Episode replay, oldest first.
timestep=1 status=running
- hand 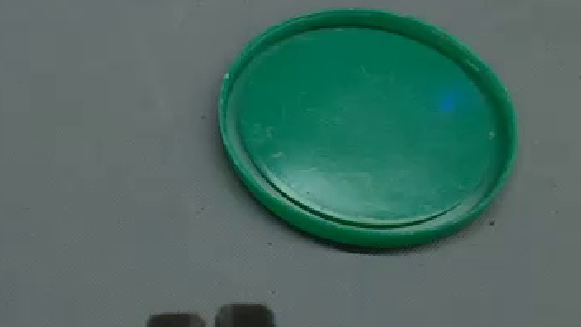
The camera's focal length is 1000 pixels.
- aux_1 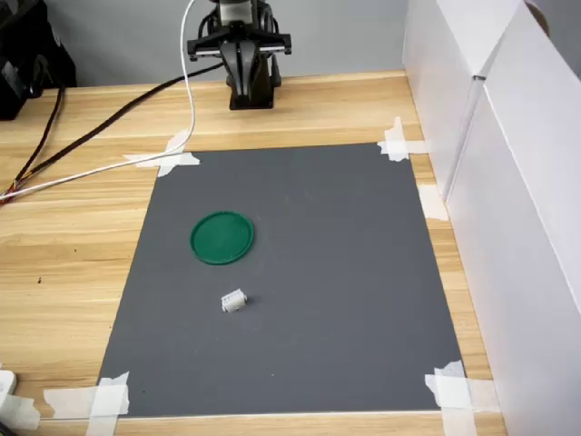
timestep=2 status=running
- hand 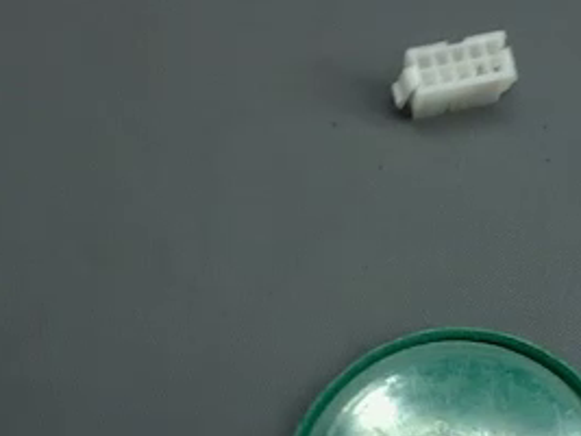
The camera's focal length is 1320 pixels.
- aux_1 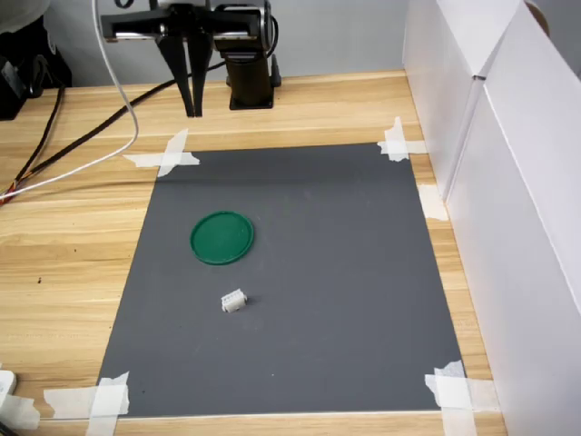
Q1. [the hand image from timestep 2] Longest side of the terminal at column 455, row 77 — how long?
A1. Approx. 30 mm

